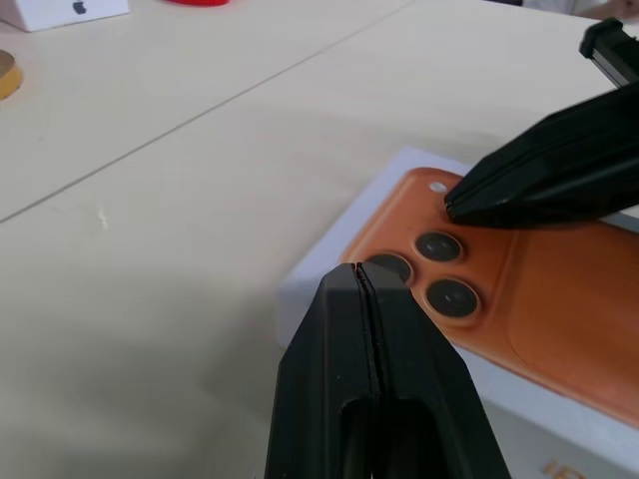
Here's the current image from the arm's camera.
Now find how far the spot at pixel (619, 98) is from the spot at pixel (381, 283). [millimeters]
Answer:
94
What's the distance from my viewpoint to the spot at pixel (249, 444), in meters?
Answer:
0.100
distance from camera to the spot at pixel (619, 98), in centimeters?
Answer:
11.2
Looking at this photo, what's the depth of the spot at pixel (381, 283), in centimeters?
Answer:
8.4
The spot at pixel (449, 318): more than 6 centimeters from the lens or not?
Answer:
Yes
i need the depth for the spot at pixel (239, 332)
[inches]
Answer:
4.9
